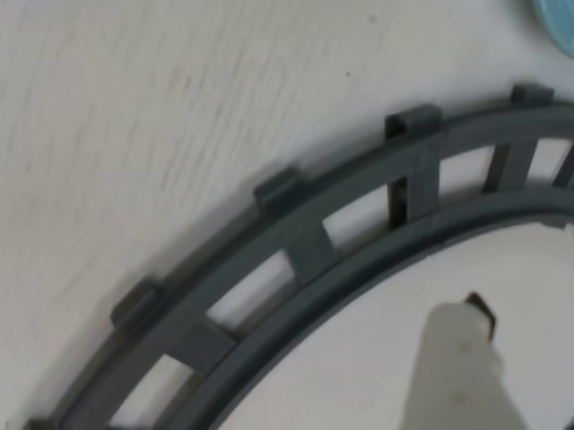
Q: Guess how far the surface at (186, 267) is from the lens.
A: 0.139 m
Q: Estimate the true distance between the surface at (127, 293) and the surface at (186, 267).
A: 0.015 m
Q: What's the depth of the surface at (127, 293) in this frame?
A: 0.136 m
